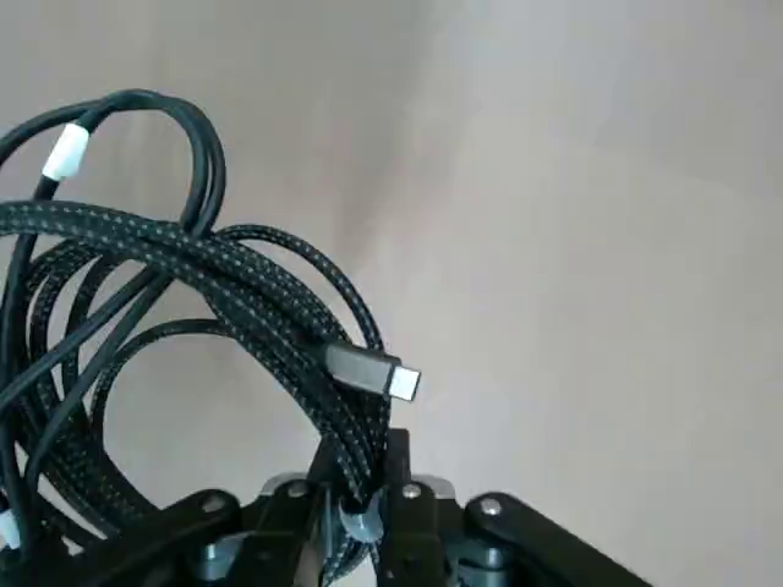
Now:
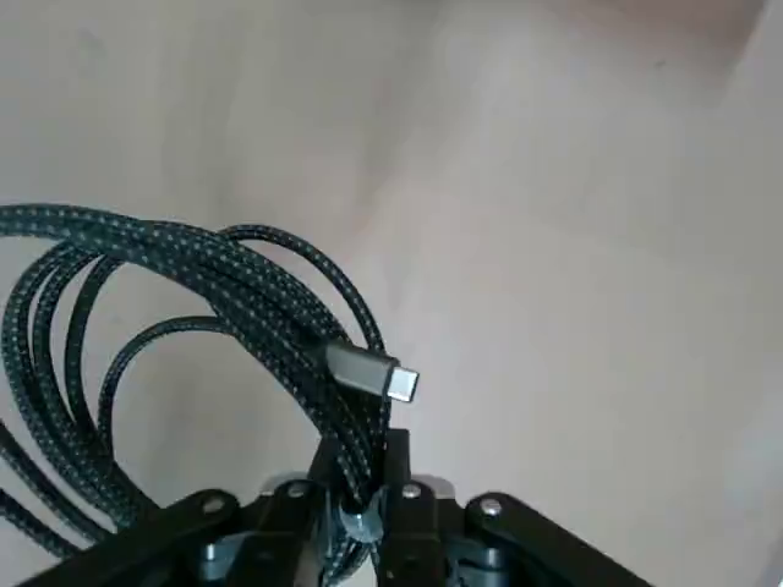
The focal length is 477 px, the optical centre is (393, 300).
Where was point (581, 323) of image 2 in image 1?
[715, 275]
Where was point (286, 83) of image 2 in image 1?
out of view
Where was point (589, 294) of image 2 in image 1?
[725, 240]
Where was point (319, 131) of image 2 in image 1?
[416, 43]
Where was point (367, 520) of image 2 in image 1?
moved
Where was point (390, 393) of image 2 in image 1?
moved
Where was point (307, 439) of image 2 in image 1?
hidden
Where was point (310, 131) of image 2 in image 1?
[405, 43]
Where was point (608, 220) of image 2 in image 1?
[752, 150]
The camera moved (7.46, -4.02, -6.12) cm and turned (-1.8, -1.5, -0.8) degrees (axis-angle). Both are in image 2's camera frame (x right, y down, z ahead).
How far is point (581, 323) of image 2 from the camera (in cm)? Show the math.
Same point in image 1: (715, 275)
Lens distortion: small
With the camera's turn undone = (715, 275) rotated by (1.8, 1.5, 0.8) degrees = (735, 264)
Shift in x = 735 - 581 = 154 px
Pixels from centre = 735 - 393 = 342 px
Depth = (focal length * move right - pixels from centre * move ahead) / shift = (477 * 7.46 - 342 * (-6.12)) / 154 = (3558.42 - (-2093.04)) / 154 = 5651.46 / 154 = 36.7 cm
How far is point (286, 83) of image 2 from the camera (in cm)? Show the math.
Same point in image 1: out of view, so can't triangulate
Estimated depth: about 32.5 cm
